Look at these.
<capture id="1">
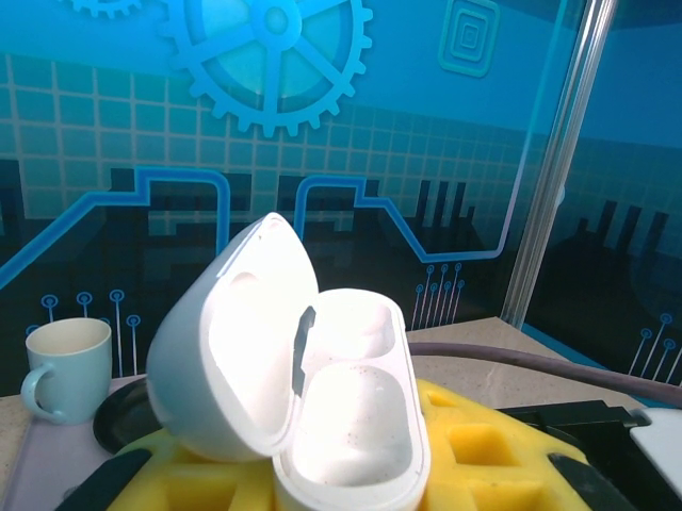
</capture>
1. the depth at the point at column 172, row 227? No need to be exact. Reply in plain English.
I'd say 55 cm.
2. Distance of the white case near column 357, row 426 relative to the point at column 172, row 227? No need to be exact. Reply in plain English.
That's roughly 54 cm.
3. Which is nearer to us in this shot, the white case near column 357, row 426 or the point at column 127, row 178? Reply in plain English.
It's the white case near column 357, row 426.
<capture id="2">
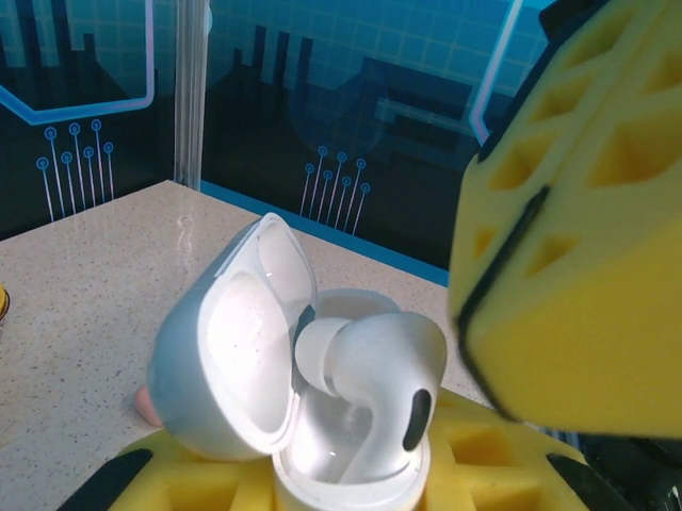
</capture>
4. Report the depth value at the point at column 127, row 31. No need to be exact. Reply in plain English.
Estimated at 62 cm.
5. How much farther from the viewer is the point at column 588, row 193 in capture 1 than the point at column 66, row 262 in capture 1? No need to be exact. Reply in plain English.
30 cm, approximately.
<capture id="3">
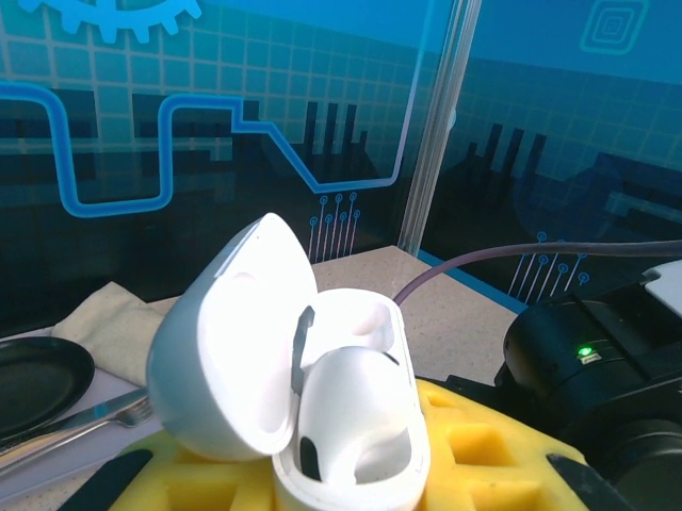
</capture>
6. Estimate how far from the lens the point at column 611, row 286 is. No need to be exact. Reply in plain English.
I'd say 18 cm.
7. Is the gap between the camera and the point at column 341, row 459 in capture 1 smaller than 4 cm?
no
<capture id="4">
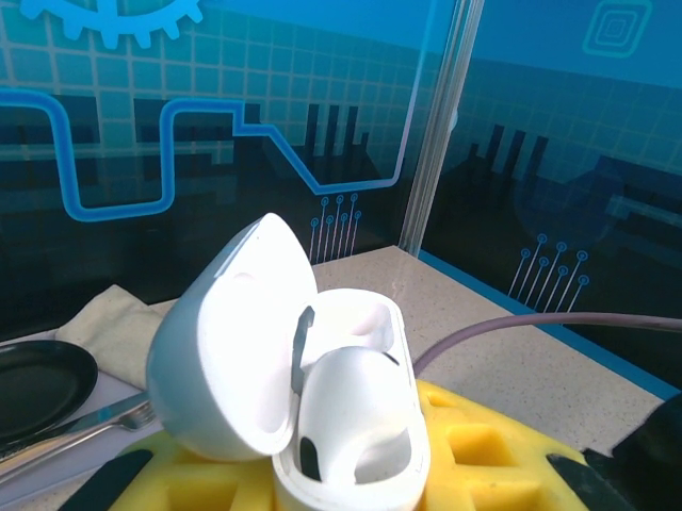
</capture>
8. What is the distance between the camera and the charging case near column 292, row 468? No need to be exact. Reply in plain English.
I'd say 6 cm.
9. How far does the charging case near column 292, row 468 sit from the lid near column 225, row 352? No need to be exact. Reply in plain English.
Somewhere around 2 cm.
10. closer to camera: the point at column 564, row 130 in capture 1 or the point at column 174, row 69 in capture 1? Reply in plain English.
Closer: the point at column 174, row 69 in capture 1
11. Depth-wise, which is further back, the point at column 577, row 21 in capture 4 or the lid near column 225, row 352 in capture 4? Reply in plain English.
It would be the point at column 577, row 21 in capture 4.
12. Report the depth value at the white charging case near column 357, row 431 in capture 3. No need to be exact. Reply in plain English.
Approximately 6 cm.
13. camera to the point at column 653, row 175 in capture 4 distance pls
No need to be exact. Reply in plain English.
Looks like 61 cm.
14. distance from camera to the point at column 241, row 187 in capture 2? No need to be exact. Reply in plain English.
I'd say 83 cm.
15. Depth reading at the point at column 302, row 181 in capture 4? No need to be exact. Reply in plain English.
It's about 71 cm away.
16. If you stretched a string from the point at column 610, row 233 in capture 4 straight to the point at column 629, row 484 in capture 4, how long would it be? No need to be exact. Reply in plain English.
Somewhere around 59 cm.
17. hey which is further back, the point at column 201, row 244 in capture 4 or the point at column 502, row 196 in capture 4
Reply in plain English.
The point at column 502, row 196 in capture 4 is the more distant one.
